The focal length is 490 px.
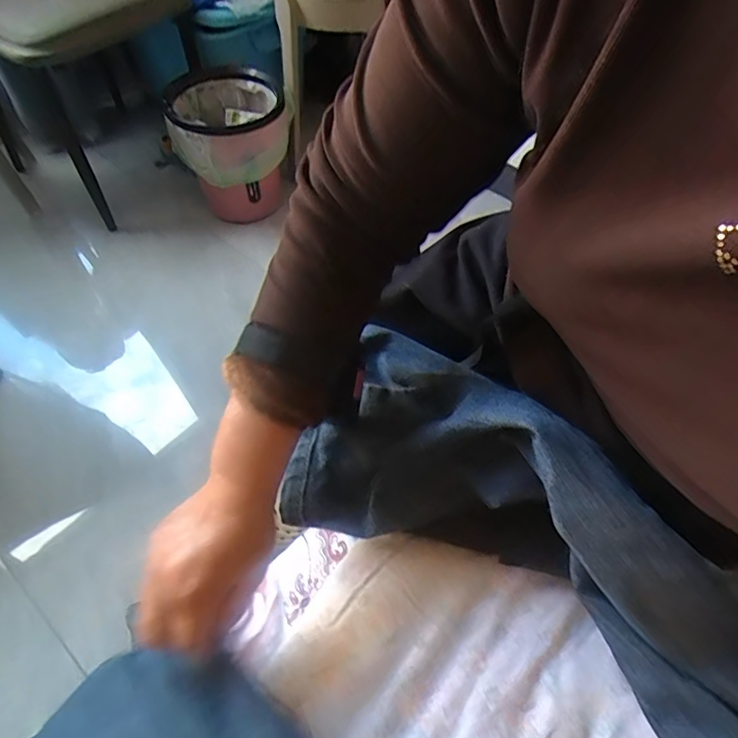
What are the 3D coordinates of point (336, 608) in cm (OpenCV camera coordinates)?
(-2.6, 19.0, 39.4)

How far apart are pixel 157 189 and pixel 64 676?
105.7 cm

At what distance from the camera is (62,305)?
148.0cm

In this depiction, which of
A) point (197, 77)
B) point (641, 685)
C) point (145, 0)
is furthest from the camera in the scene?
point (197, 77)

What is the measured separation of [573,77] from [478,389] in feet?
0.681

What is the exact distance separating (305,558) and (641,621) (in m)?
0.279

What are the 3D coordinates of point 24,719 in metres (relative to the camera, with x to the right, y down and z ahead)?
(-0.516, 0.524, 0.741)

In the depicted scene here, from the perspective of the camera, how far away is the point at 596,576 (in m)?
0.308

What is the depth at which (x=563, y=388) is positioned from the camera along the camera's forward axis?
37.7 centimetres

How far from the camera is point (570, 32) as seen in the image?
7.28 inches

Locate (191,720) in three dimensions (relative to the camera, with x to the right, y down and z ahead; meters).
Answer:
(-0.111, 0.220, 0.310)

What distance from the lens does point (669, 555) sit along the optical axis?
0.301 metres

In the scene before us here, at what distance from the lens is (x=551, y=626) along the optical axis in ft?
1.250

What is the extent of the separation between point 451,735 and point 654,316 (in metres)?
0.303

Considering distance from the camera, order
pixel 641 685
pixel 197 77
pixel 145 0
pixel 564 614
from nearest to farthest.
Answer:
pixel 641 685 → pixel 564 614 → pixel 145 0 → pixel 197 77

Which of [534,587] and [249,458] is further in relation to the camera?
[534,587]

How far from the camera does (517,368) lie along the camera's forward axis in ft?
1.323

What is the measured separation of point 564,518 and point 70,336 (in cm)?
171.7

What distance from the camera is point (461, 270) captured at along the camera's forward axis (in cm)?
47.9

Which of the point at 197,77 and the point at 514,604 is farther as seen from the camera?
the point at 197,77

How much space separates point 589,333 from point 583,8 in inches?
5.27

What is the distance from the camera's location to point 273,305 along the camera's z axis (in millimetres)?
329
